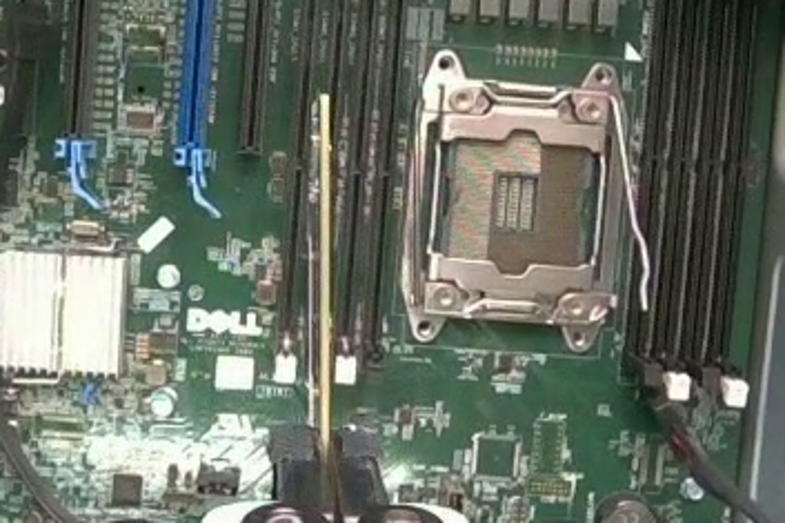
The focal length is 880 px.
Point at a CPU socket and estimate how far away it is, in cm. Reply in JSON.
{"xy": [512, 183], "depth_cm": 31.1}
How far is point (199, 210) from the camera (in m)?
0.314
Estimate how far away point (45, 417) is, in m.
0.316
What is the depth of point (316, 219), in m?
0.311
